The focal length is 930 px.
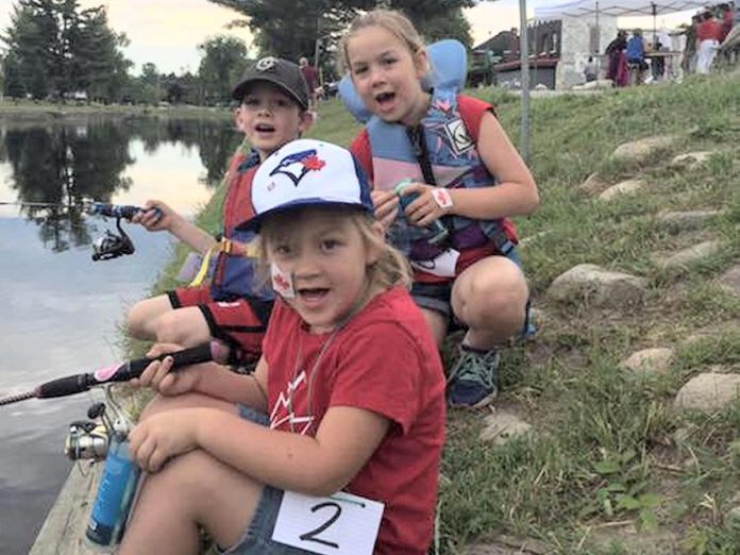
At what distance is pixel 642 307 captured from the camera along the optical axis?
363cm

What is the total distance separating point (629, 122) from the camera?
704cm

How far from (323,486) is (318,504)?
2.9 inches

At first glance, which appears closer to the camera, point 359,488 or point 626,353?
point 359,488

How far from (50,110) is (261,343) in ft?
218

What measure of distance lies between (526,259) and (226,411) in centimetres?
243

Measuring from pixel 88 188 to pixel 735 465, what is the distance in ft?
54.6

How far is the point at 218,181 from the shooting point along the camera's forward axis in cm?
2000

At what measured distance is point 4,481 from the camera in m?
4.37

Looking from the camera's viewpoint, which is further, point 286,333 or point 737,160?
point 737,160

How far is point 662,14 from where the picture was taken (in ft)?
81.3

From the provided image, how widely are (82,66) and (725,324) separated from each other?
82276 mm

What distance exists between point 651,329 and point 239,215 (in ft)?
5.32

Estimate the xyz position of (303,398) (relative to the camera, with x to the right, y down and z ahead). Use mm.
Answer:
(-152, 276, 2121)

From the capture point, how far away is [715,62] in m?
14.9

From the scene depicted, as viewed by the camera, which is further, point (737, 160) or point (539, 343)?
point (737, 160)

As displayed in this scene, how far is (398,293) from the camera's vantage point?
211 cm

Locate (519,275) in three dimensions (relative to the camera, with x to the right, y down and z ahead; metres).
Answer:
(0.51, -0.01, 3.19)

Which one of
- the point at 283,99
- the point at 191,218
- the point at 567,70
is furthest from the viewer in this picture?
the point at 567,70

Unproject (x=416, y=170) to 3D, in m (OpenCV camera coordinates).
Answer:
(0.17, -0.40, 3.44)

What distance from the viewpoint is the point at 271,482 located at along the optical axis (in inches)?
77.9

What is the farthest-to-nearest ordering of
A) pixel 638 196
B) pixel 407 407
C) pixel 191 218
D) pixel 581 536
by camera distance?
pixel 191 218 > pixel 638 196 > pixel 581 536 > pixel 407 407

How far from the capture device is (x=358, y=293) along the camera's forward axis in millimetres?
2072
